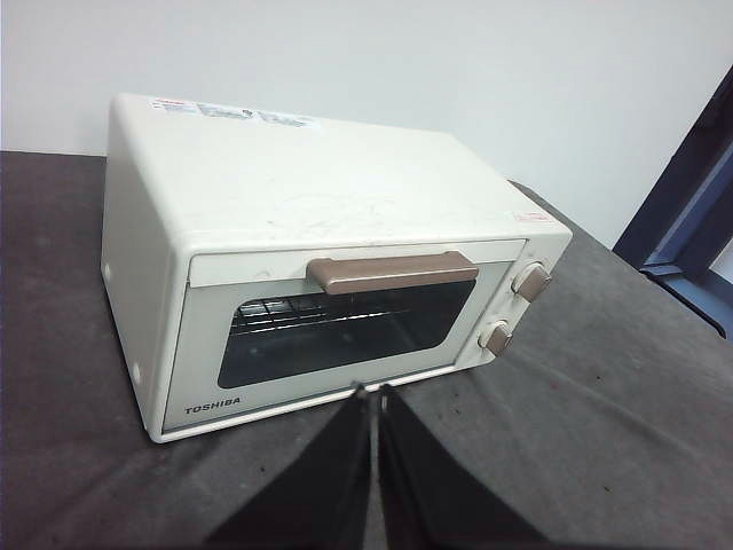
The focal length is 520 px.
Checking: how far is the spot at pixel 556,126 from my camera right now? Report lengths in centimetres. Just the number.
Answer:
115.0
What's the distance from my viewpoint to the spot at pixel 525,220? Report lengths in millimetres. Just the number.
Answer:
468
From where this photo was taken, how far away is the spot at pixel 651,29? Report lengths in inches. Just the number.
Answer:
43.1
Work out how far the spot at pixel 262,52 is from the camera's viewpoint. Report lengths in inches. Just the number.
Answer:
28.3
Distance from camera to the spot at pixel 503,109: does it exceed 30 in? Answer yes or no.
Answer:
yes
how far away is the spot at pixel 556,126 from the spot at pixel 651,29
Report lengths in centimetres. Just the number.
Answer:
26.8
